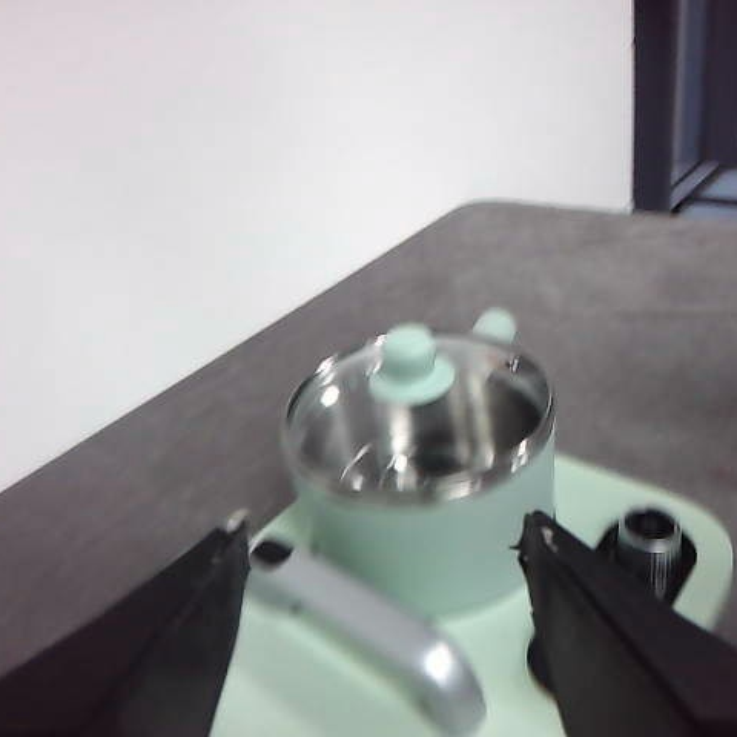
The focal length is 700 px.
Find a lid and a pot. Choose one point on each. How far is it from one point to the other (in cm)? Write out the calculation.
Lid: pixel (383, 395), depth ~ 39.7 cm
Pot: pixel (416, 498), depth ~ 34.6 cm
Gap in the image plane ~ 5.2 cm
Depth gap = 39.7 - 34.6 = 5.1 cm
Total distance = sqrt(gap in the image plane**2 + depth gap**2) = sqrt(5.2**2 + 5.1**2) = 7.3 cm
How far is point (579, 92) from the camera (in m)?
1.294
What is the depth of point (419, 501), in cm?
34.5
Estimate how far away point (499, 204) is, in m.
1.068
